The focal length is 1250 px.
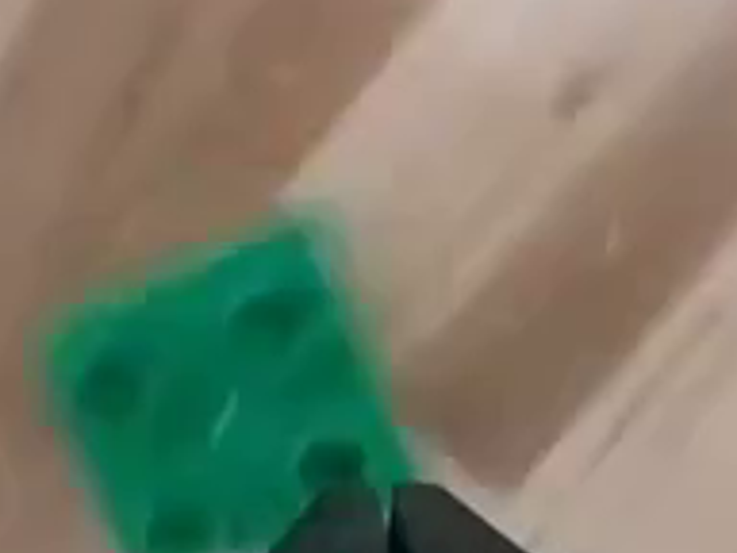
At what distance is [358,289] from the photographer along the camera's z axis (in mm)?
143

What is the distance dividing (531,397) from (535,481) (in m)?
0.01

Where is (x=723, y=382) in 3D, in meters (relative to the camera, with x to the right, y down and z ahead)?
(0.042, 0.013, 0.150)

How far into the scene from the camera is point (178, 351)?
4.98 inches

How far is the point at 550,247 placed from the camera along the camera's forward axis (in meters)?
0.14

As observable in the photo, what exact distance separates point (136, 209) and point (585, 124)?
0.05 metres

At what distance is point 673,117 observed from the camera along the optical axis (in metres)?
0.14

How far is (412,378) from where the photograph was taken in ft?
0.48

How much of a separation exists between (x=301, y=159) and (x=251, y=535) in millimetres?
42

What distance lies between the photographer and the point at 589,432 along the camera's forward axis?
0.15 metres

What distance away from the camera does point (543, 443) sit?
0.15 metres

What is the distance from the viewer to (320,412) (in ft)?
0.42

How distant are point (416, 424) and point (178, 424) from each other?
3.3 cm

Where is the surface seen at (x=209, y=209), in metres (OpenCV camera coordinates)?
(-0.018, -0.007, 0.140)

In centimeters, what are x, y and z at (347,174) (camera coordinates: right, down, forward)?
(-0.3, -1.1, 14.1)

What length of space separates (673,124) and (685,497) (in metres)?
0.04

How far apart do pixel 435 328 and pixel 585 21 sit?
38mm

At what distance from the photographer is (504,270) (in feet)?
0.47
